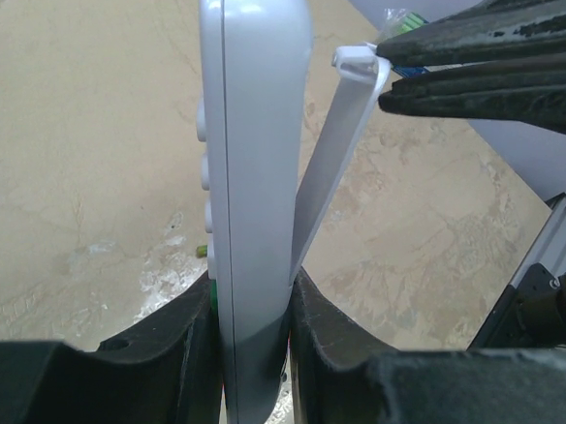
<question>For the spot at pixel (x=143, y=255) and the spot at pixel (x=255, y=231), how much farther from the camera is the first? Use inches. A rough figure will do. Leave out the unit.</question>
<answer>12</answer>
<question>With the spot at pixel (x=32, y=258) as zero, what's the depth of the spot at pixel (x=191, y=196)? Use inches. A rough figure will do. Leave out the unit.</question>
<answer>3</answer>
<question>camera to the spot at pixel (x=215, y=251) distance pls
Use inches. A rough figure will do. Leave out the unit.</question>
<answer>3</answer>
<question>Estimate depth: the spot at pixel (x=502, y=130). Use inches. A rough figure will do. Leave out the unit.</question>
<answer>26</answer>
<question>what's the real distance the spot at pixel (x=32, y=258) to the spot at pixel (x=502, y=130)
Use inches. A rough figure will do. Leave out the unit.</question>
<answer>28</answer>
